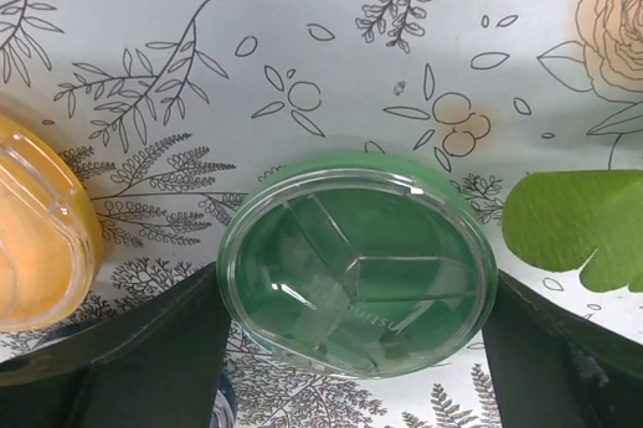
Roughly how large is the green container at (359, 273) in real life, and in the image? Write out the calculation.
Physical size: about 7.3 cm
Opposite edges: (217, 265), (494, 265)
Size in the image = 494 - 217 = 277 px
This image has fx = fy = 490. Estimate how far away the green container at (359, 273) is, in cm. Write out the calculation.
Depth = focal length * physical size / size in the image = 490 * 7.3 / 277 = 12.9 cm
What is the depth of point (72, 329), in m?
0.167
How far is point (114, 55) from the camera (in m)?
0.117
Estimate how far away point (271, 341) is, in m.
0.143
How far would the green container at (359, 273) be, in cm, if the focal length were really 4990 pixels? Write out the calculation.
Depth = focal length * physical size / size in the image = 4990 * 7.3 / 277 = 131.5 cm
